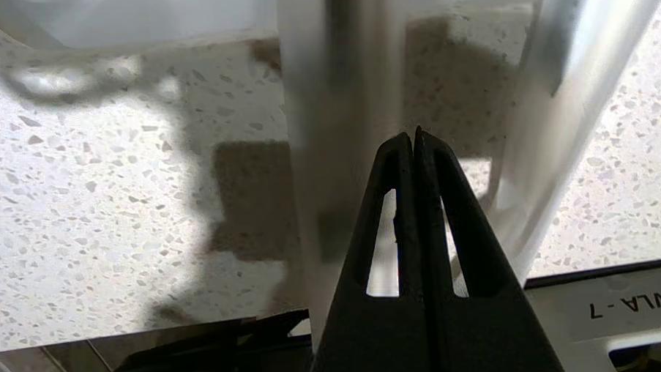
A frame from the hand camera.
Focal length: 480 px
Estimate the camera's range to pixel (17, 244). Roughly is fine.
About 19 centimeters
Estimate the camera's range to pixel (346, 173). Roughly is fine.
About 16 centimeters
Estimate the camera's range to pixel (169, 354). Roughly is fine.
About 38 centimeters
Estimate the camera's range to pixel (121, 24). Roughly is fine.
About 16 centimeters
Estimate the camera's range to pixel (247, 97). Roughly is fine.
About 16 centimeters
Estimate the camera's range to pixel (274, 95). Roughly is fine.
About 16 centimeters
